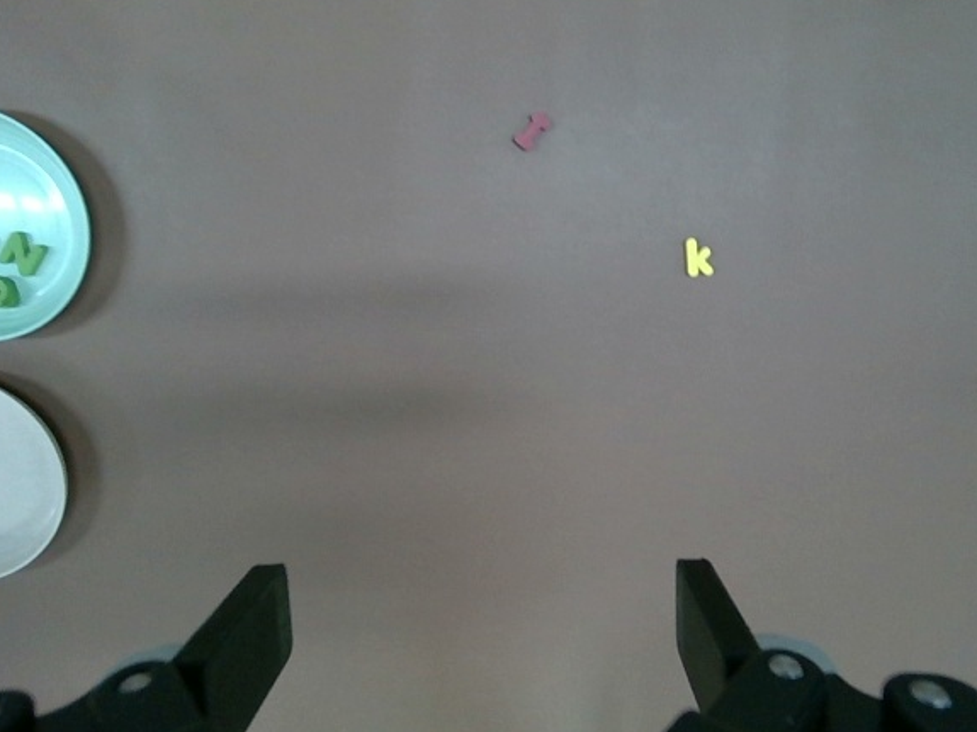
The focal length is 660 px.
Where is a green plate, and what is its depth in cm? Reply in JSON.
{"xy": [36, 226], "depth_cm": 56.9}
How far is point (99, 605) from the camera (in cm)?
63.5
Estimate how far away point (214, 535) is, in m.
0.626
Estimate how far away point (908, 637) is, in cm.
66.2
